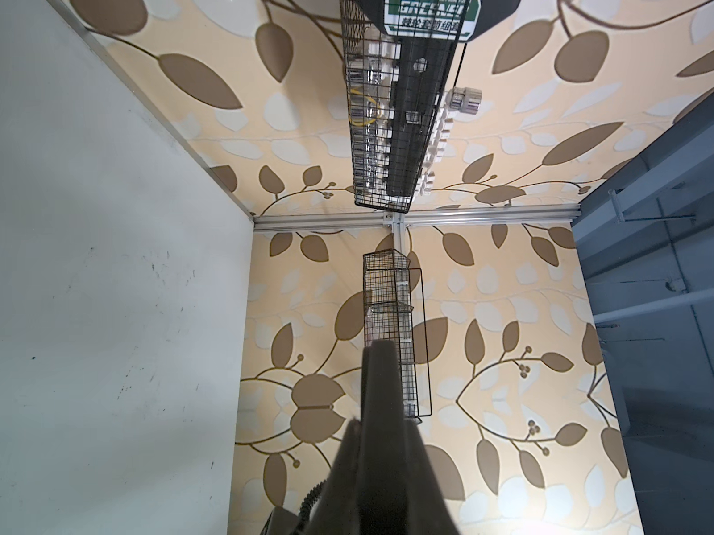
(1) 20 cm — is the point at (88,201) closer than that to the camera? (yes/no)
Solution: no
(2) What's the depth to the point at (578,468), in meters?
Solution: 0.669 m
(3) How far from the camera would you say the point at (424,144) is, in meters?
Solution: 0.348 m
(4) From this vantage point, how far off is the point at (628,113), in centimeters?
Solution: 51.3 cm
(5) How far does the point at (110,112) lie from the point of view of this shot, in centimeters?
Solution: 42.0 cm
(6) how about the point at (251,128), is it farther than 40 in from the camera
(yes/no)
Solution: no
